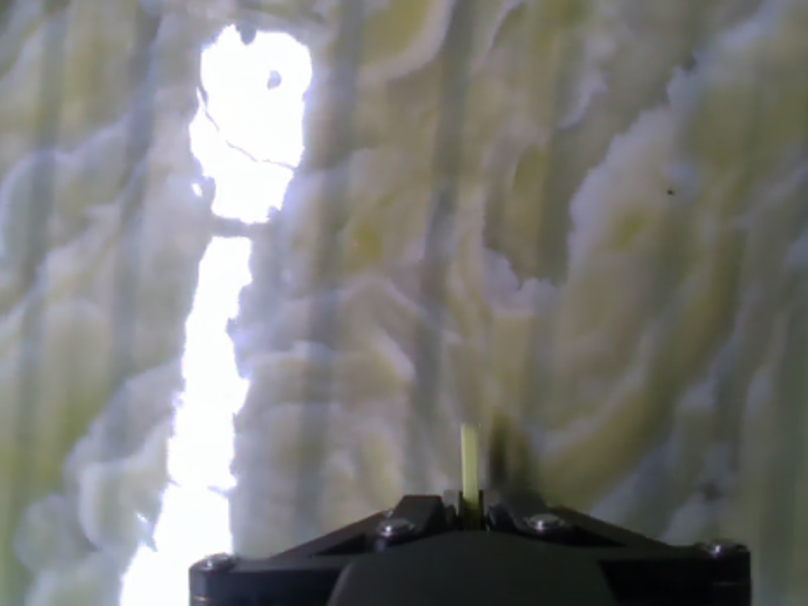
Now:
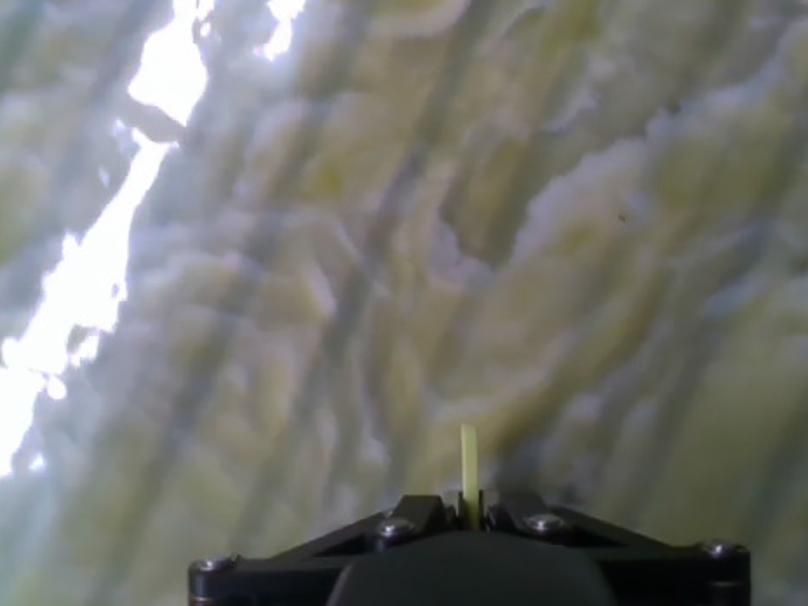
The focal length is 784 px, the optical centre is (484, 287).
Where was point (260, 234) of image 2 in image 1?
[319, 316]
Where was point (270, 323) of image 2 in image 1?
[355, 400]
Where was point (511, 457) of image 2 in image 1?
[630, 467]
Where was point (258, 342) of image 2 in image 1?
[349, 421]
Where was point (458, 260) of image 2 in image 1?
[518, 285]
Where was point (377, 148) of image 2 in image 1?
[404, 199]
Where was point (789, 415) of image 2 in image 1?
out of view
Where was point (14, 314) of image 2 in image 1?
[121, 463]
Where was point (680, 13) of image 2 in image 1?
out of view
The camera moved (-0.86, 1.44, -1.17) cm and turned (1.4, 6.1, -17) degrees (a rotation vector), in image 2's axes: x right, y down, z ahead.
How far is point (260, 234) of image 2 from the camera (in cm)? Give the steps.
Match in image 1: (319, 316)
Lens distortion: small
With the camera's turn undone = (319, 316) rotated by (-1.4, -6.1, 17) degrees = (226, 273)
Disparity in y = 273 - 234 = 39 px
Pixels from centre = 273 - 287 = -14 px
Depth = (focal length * move down - pixels from centre * move ahead) / disparity = (784 * 1.44 - (-14) * (-1.17)) / 39 = (1128.96 - 16.38) / 39 = 1112.58 / 39 = 28.5 cm
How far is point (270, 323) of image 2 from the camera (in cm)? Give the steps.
Match in image 1: (355, 400)
Lens distortion: small
With the camera's turn undone = (355, 400) rotated by (-1.4, -6.1, 17) degrees = (237, 366)
Disparity in y = 366 - 323 = 43 px
Pixels from centre = 366 - 287 = 79 px
Depth = (focal length * move down - pixels from centre * move ahead) / disparity = (784 * 1.44 - 79 * (-1.17)) / 43 = (1128.96 - (-92.43)) / 43 = 1221.39 / 43 = 28.4 cm
